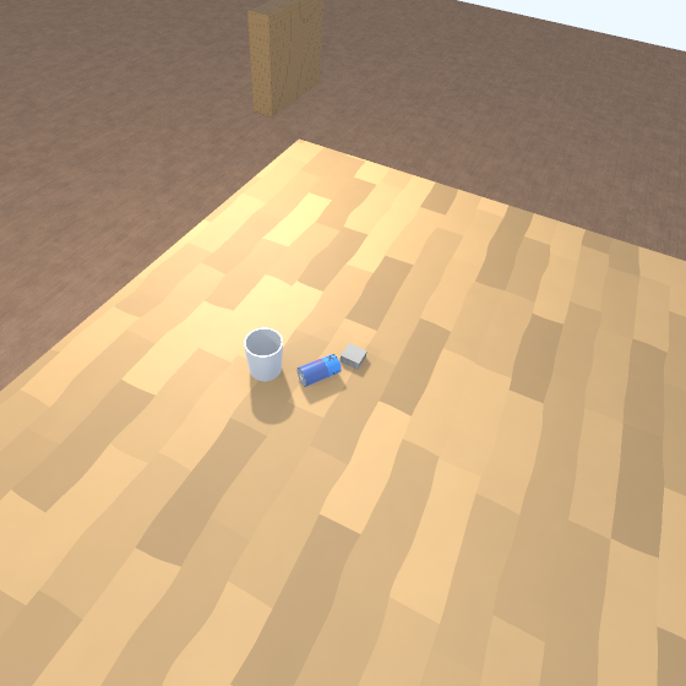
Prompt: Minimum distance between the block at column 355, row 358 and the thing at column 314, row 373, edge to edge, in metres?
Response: Approx. 0.011 m.

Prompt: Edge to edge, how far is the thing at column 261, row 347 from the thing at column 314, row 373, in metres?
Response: Approx. 0.021 m.

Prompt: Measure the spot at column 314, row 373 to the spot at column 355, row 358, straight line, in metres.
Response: Approx. 0.064 m.

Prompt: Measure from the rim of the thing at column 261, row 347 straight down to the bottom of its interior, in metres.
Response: Approx. 0.046 m.

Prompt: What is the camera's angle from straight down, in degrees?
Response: Approx. 41°.

